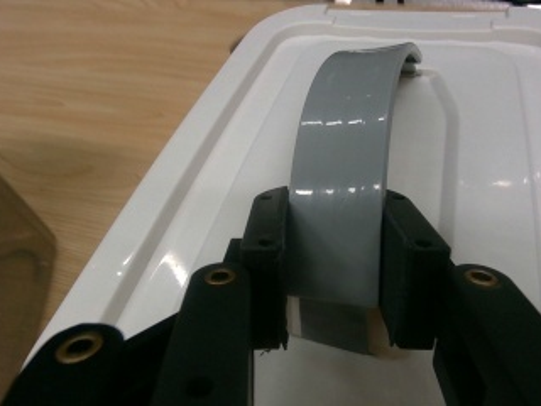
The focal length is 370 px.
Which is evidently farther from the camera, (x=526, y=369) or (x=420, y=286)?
(x=420, y=286)

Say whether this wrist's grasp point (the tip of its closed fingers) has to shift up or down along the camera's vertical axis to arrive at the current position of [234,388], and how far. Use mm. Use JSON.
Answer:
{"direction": "down", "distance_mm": 17}

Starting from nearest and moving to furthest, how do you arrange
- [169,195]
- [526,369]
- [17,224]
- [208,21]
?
1. [526,369]
2. [169,195]
3. [17,224]
4. [208,21]

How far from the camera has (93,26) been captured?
39.9 centimetres

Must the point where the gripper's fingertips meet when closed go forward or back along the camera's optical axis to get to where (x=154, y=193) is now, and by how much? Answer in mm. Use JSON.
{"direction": "forward", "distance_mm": 29}

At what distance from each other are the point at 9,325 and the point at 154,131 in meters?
0.152

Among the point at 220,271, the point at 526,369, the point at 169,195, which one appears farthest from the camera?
the point at 169,195

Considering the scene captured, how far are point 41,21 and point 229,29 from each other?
22.9 centimetres

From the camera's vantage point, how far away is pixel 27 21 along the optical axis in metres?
0.428

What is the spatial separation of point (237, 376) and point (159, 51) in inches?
14.01

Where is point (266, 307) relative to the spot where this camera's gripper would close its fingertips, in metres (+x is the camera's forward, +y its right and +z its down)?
(-0.036, -0.016, 0.015)

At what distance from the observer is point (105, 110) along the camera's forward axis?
30.5 cm

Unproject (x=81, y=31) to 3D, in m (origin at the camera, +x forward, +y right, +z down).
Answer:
(0.395, -0.197, -0.180)

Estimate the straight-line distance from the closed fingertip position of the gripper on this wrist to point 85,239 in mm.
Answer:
176

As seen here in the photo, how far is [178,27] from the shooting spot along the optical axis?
37.2 centimetres

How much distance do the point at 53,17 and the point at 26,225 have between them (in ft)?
0.983

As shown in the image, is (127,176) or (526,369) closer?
(526,369)

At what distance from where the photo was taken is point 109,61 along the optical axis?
350 millimetres

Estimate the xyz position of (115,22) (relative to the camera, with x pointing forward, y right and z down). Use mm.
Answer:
(396, -163, -190)

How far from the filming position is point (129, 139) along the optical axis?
0.921 feet

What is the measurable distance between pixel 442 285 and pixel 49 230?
24.1cm

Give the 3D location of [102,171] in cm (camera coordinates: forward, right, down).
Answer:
(26.4, -11.7, -2.2)

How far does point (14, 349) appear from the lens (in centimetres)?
19.5

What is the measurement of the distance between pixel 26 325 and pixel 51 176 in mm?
109

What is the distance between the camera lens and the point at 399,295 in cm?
7.4

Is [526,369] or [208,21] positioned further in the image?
[208,21]

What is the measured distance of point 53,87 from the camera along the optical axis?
33.7 cm
